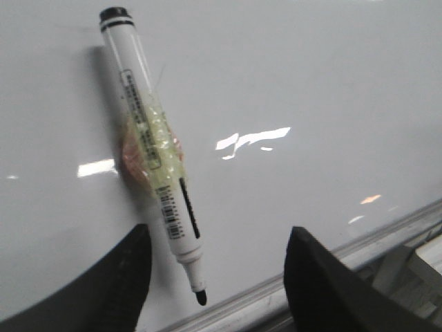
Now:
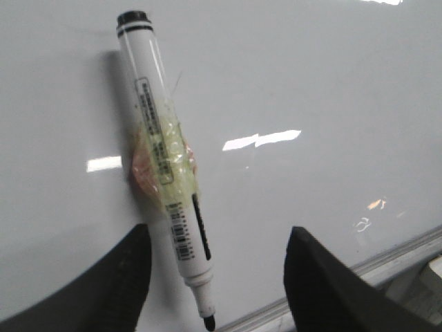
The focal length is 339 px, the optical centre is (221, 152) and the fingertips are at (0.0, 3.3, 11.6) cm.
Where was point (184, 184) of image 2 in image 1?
[171, 168]
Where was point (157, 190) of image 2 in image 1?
[147, 175]
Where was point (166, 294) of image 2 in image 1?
[160, 273]
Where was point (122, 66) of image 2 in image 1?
[107, 60]
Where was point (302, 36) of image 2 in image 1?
[282, 32]
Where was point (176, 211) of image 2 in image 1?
[165, 193]
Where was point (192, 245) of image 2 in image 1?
[182, 224]
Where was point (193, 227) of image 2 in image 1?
[182, 208]
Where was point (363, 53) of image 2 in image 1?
[340, 47]
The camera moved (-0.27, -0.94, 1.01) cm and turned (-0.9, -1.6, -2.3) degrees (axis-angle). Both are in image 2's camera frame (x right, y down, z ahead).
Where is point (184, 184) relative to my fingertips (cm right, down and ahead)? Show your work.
Match in image 1: (171, 168)
Lens distortion: small
Corrected for the turn = (171, 168) rotated by (0.9, 1.6, 2.3) degrees = (180, 161)
Shift in y = 161 - 184 = -23 px
Pixels from centre = 161 - 152 = 9 px
Depth = (focal length * move down - pixels from centre * move ahead) / shift = (339 * (-0.94) - 9 * 1.01) / (-23) = (-318.66 - 9.09) / (-23) = -327.75 / (-23) = 14.2 cm
Right of the camera = (x - centre x) * depth / focal length = (184 - 221) * 14.2 / 339 = -1.5 cm
Down from the camera = (y - centre y) * depth / focal length = (184 - 152) * 14.2 / 339 = 1.3 cm
From the fingertips = (right, down, depth) - fingertips = (-1.5, 1.3, 14.2) - (0.0, 3.3, 11.6) = (-1.5, -2.0, 2.6) cm
If I closed now, would that point be between the fingertips? no
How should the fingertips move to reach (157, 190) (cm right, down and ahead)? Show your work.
Match in image 1: (147, 175)
Lens distortion: small
Corrected for the turn = (147, 175) rotated by (0.9, 1.6, 2.3) degrees = (156, 167)
Shift in y = 167 - 190 = -23 px
Pixels from centre = 167 - 152 = 15 px
Depth = (focal length * move down - pixels from centre * move ahead) / shift = (339 * (-0.94) - 15 * 1.01) / (-23) = (-318.66 - 15.15) / (-23) = -333.81 / (-23) = 14.5 cm
Right of the camera = (x - centre x) * depth / focal length = (157 - 221) * 14.5 / 339 = -2.7 cm
Down from the camera = (y - centre y) * depth / focal length = (190 - 152) * 14.5 / 339 = 1.6 cm
From the fingertips = (right, down, depth) - fingertips = (-2.7, 1.6, 14.5) - (0.0, 3.3, 11.6) = (-2.7, -1.7, 2.9) cm
If I closed now, would that point be between the fingertips? no
